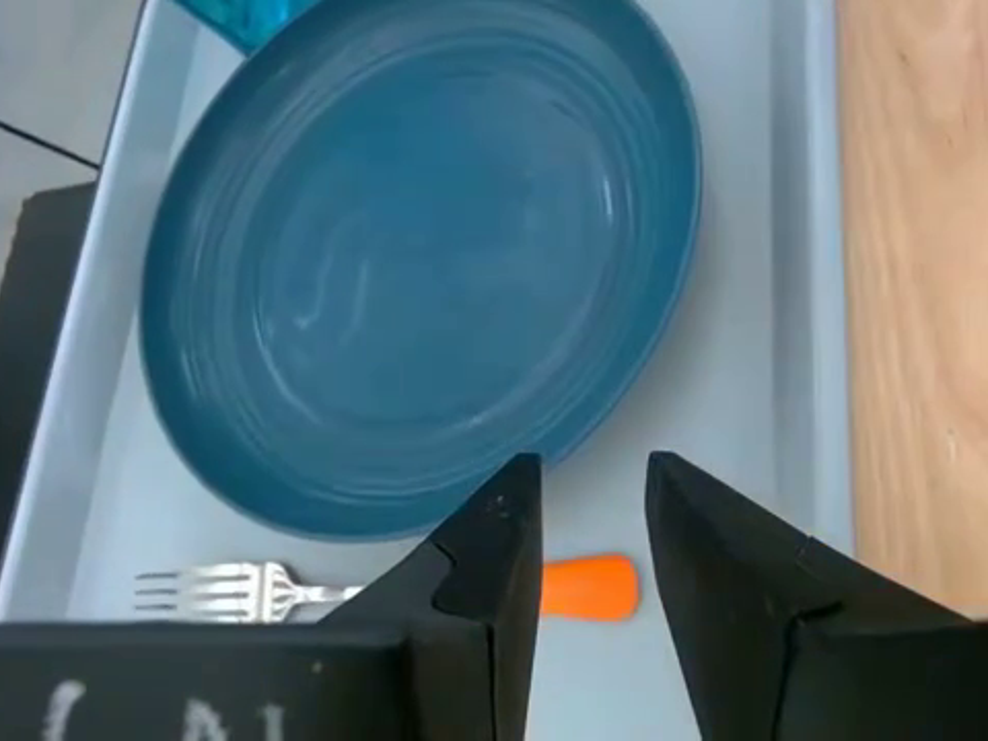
how much do we translate the arm in the plane normal to the approach direction to target the fork @ (283, 595)
A) left by 111 millimeters and down by 116 millimeters B) right by 111 millimeters and down by 116 millimeters C) left by 111 millimeters and up by 116 millimeters D) right by 111 millimeters and up by 116 millimeters
A) left by 111 millimeters and down by 116 millimeters
Teleop check — nudging the hand 300 millimeters forward, would it still be short of the fork @ (283, 595)?
A) No B) Yes
A) No
